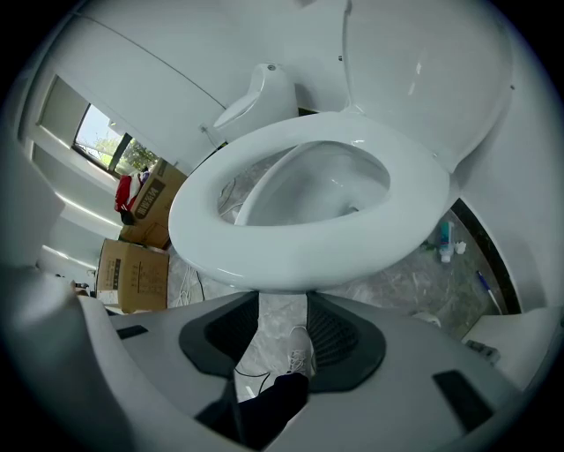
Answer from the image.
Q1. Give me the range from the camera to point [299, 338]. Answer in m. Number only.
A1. 0.476

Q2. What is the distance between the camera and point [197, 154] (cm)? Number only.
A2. 137.2

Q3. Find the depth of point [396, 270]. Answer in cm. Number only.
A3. 43.5

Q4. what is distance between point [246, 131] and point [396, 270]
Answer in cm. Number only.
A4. 117.5

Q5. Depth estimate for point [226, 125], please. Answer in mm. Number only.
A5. 743

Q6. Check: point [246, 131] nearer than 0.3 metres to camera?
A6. no

